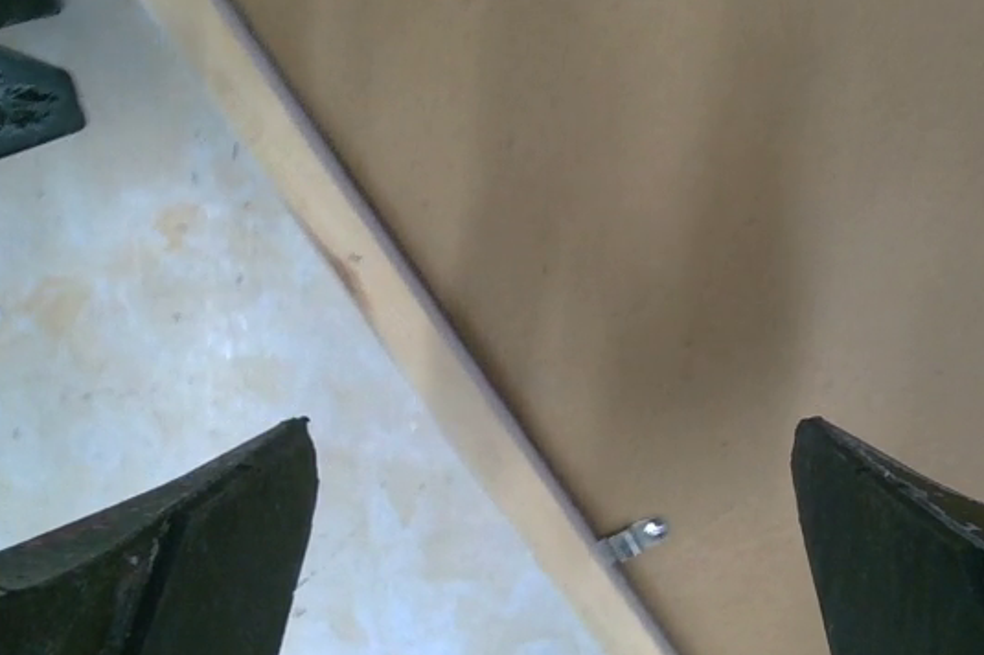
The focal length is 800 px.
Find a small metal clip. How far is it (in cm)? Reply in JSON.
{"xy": [642, 534], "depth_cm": 21.9}
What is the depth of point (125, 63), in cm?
21.4
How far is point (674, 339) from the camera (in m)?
0.208
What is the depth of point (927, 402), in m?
0.205
